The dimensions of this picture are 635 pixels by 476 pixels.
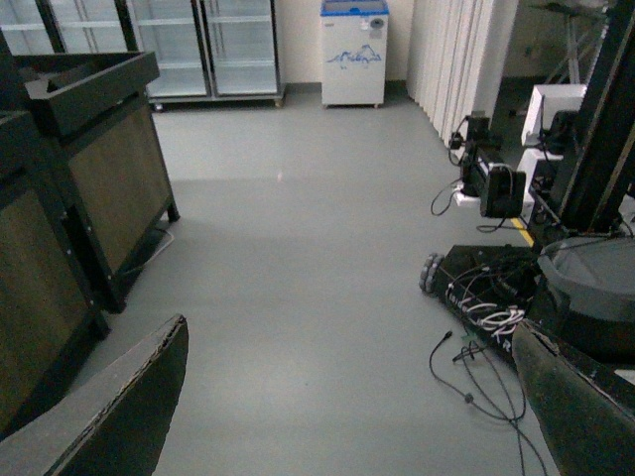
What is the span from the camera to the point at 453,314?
4.139ft

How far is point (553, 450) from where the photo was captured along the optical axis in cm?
8.7

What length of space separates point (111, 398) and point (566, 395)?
0.293 ft

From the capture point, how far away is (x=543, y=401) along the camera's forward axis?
0.089 metres

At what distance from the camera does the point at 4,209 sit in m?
0.907

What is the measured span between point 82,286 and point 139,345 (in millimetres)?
1298

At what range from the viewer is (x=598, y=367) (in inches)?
3.15

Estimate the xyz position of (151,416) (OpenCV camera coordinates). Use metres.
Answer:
(-0.035, 0.036, 0.082)

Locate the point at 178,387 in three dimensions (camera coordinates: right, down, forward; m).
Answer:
(-0.033, 0.034, 0.093)

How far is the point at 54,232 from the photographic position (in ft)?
3.500

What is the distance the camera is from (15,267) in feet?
3.051

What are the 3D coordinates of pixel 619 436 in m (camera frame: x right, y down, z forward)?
(0.054, 0.034, 0.070)

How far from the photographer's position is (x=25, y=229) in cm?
96.3

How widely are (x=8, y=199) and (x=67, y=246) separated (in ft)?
0.755

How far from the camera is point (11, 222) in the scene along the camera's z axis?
0.923 metres
